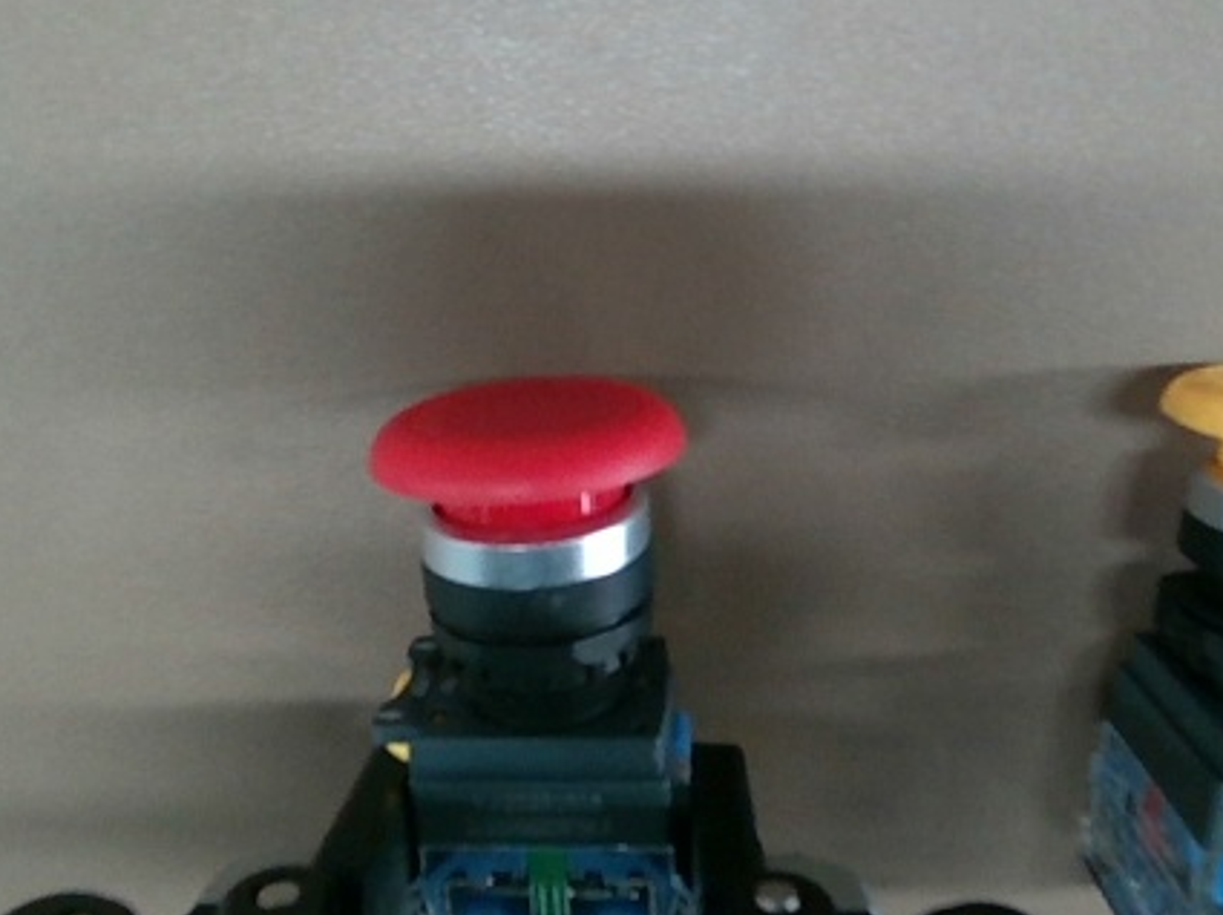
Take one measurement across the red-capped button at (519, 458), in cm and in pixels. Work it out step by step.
Actual span ≈ 3.5 cm
Edge pixels: (372, 458), (674, 458)
Span in the image = 674 - 372 = 302 px
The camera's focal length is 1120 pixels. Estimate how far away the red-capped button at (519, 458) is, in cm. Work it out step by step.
Depth = focal length · actual span / span in the image = 1120 · 3.5 / 302 = 13.0 cm
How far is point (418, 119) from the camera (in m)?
0.150
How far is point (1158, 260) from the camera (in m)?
0.152
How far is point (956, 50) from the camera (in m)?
0.147
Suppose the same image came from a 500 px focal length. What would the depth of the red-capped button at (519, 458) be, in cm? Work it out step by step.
Depth = focal length · actual span / span in the image = 500 · 3.5 / 302 = 5.8 cm
